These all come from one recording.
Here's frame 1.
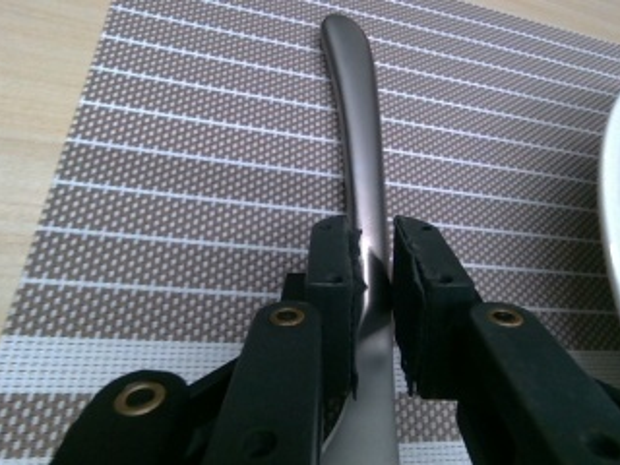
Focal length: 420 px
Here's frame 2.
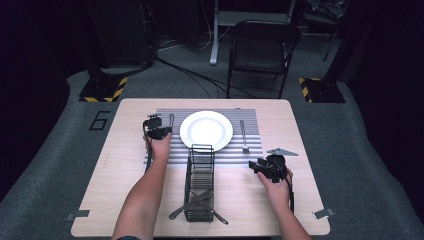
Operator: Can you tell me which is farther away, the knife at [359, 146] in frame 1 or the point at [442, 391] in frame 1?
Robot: the knife at [359, 146] in frame 1
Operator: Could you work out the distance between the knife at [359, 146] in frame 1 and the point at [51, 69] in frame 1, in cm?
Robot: Just about 8.8 centimetres.
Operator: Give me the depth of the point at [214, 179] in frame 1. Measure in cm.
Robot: 11.7 centimetres.
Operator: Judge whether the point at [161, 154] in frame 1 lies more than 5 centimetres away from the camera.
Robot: Yes.
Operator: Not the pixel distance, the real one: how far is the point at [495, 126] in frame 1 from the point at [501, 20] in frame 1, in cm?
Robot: roughly 6.7 centimetres
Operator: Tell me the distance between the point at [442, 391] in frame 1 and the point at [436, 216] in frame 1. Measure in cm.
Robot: Around 6.3 centimetres.
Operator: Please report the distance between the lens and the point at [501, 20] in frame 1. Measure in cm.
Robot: Estimated at 18.5 centimetres.
